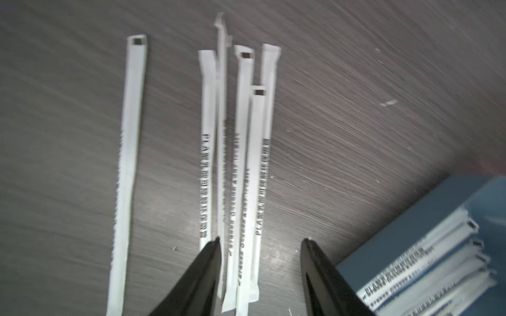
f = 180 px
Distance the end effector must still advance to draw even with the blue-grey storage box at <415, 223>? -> 7.7 centimeters
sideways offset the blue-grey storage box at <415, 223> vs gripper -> Right 17.3 centimeters
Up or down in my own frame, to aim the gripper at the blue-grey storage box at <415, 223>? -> Down
